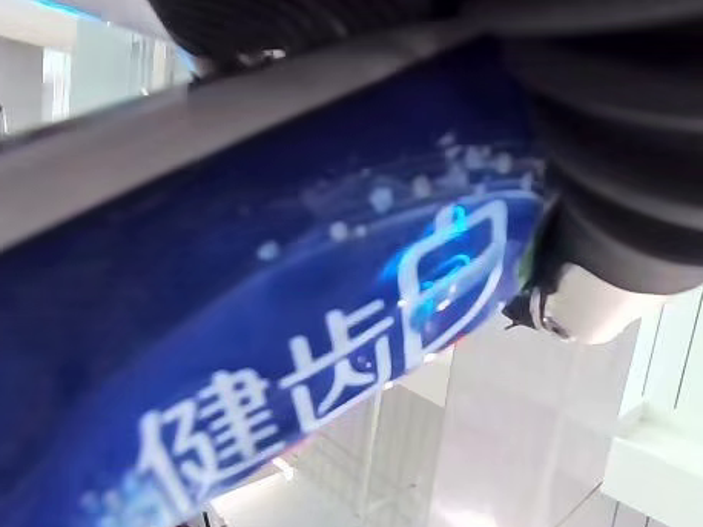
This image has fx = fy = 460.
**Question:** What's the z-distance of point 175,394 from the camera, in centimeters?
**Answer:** About 6.8 centimeters.

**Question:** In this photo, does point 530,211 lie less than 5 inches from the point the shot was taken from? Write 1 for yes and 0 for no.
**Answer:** 1

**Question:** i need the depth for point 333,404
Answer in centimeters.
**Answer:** About 8.2 centimeters.

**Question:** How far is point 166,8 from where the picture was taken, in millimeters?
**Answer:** About 79 millimeters.

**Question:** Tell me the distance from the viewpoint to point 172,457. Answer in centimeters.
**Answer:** About 7.3 centimeters.

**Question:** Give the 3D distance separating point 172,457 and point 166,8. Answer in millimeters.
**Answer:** About 71 millimeters.

